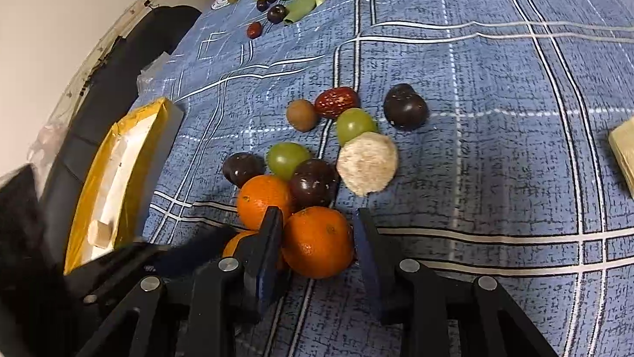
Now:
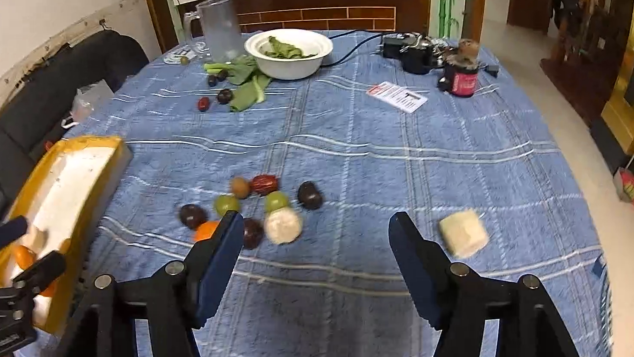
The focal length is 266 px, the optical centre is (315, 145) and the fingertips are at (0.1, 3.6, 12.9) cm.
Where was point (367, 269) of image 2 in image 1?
[509, 228]
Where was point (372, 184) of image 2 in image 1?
[495, 77]
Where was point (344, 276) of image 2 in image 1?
[473, 246]
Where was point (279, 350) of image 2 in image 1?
out of view
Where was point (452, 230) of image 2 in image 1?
[631, 149]
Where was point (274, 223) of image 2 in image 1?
[352, 162]
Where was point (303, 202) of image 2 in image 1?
[394, 119]
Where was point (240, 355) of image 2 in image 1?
out of view
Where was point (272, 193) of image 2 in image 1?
[346, 113]
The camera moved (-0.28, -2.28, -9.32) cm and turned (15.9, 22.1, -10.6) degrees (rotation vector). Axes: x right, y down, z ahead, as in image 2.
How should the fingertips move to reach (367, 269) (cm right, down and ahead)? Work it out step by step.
Match in image 1: (509, 228)
Lens distortion: large, but it mostly cancels out here
With the camera's turn undone = (509, 228) rotated by (-15.9, -22.1, 10.6) degrees = (374, 321)
Parallax in y = 321 - 269 = 52 px
Pixels from centre = 321 - 145 = 176 px
Depth = (focal length * move down - pixels from centre * move ahead) / parallax = (266 * (-2.28) - 176 * (-9.32)) / 52 = (-606.48 - (-1640.32)) / 52 = 1033.84 / 52 = 19.9 cm
Right of the camera ≈ 4.3 cm
Down from the camera ≈ 10.3 cm
From the fingertips = (right, down, depth) - fingertips = (4.3, 10.3, 19.9) - (0.1, 3.6, 12.9) = (4.2, 6.7, 7.0) cm
Between the fingers? no
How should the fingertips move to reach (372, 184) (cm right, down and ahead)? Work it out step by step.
Match in image 1: (495, 77)
Lens distortion: too large to triangulate
Depth by eye ≈ 26.2 cm
Right of the camera = (x - centre x) * depth / focal length = (372 - 315) * 26.2 / 266 = 5.6 cm
Down from the camera = (y - centre y) * depth / focal length = (184 - 145) * 26.2 / 266 = 3.8 cm
From the fingertips = (right, down, depth) - fingertips = (5.6, 3.8, 26.2) - (0.1, 3.6, 12.9) = (5.5, 0.2, 13.3) cm
Between the fingers? no
